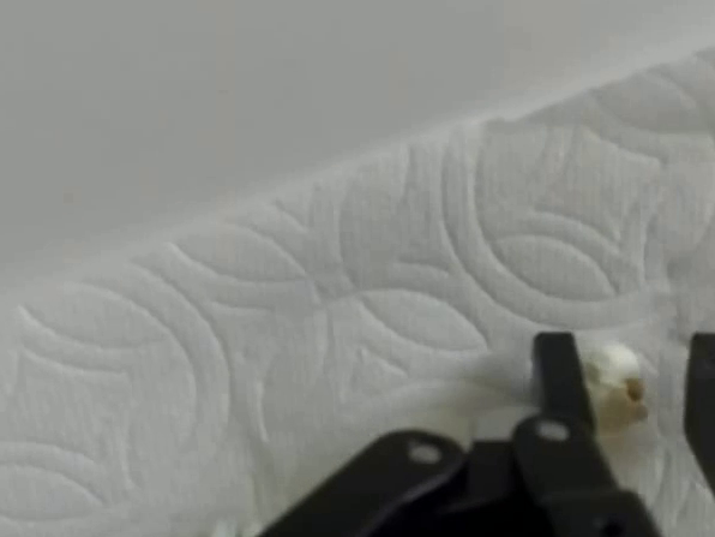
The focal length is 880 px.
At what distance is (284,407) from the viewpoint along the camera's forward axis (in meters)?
0.169

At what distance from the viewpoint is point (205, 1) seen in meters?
0.155

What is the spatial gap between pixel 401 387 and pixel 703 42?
85 mm

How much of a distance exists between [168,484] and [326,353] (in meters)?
0.039

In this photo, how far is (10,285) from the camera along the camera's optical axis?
0.540ft

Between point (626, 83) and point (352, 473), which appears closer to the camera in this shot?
point (352, 473)

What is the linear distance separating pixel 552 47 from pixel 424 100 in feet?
0.081

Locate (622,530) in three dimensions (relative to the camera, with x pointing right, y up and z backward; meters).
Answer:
(0.029, -0.029, -0.093)

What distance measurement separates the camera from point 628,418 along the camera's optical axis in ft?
0.549

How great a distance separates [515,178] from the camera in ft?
0.521

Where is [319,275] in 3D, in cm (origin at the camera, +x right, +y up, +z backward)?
(-0.7, -0.1, -16.3)

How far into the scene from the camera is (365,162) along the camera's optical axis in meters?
0.159

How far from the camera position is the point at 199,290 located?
0.162 m

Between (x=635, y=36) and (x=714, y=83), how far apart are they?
17 mm

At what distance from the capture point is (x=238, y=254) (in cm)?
16.1

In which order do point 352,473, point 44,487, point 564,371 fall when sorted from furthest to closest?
point 44,487, point 564,371, point 352,473

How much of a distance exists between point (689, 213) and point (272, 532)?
99 millimetres

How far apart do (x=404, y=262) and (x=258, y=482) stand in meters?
0.051

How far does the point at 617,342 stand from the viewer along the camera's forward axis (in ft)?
0.544

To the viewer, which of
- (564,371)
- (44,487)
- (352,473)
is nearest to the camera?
(352,473)

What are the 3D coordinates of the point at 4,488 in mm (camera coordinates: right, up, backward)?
(-62, -39, -166)

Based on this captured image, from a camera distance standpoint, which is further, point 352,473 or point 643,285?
point 643,285

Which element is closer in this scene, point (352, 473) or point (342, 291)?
point (352, 473)
